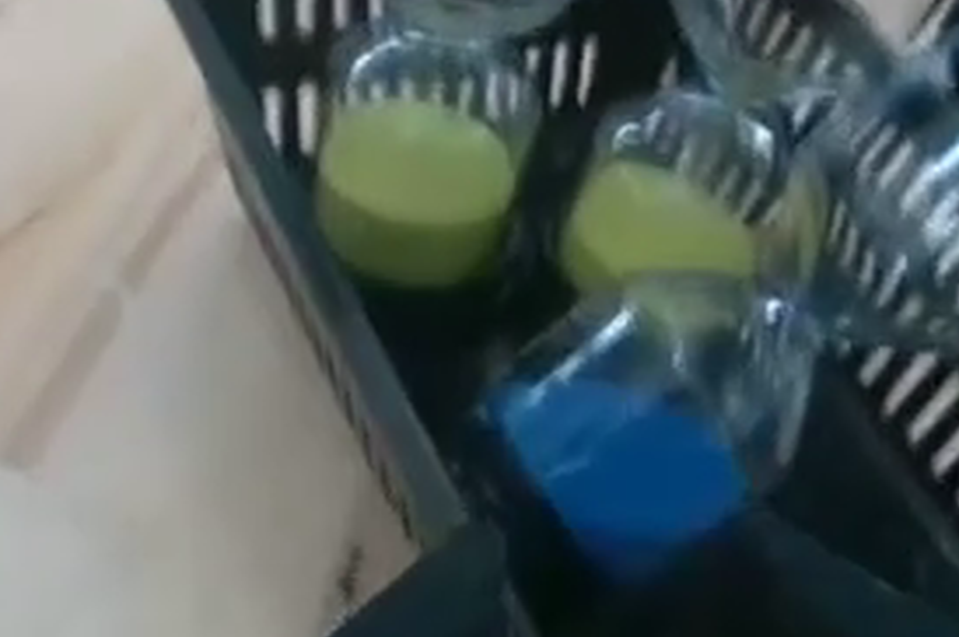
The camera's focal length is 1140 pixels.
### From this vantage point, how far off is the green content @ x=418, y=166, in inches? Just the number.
7.0

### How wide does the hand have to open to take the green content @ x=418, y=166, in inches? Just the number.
1.2

